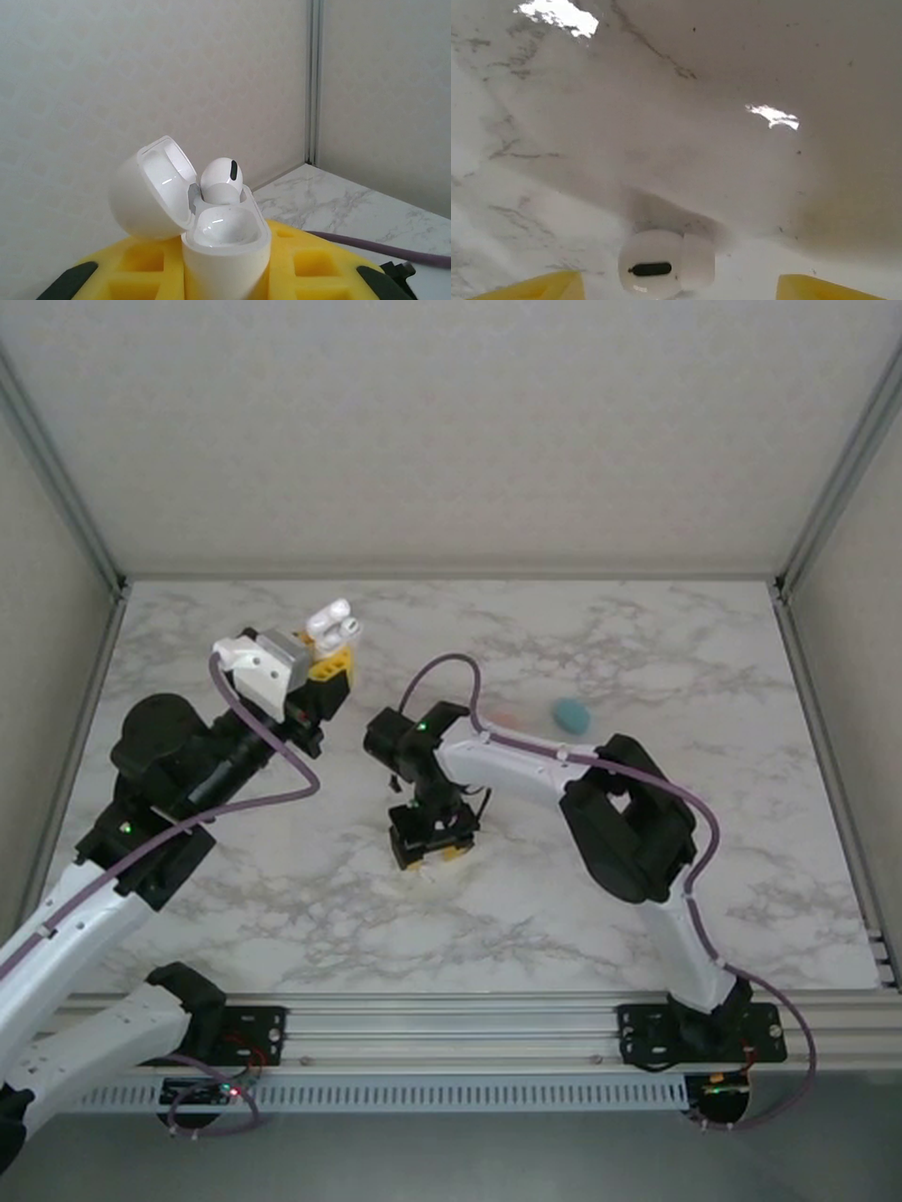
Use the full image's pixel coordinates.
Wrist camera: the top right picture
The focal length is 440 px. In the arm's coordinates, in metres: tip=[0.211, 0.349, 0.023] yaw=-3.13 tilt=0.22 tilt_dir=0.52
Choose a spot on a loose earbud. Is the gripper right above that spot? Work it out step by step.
Loose earbud: at (664, 268)
Spot straight below the gripper: (684, 273)
Gap right in the picture ≈ -0.004 m
Gap up in the picture ≈ 0.003 m
Picture right, in the arm's axes = (cos(yaw), sin(yaw)) = (cos(-3.13), sin(-3.13)) = (-1.000, -0.012)
Picture up, in the arm's axes = (-sin(yaw), cos(yaw)) = (0.012, -1.000)
Move = gap right · picture right + gap up · picture up = -0.004 · (-1.000, -0.012) + 0.003 · (0.012, -1.000) = (0.004, -0.003) m
New position = tip + move = (0.211, 0.349) + (0.004, -0.003) = (0.215, 0.346) m
Length of the move = √(0.004² + (-0.003)²) = 0.005 m
Lined up (within 0.02 m)? 0.005 < 0.02, so yes
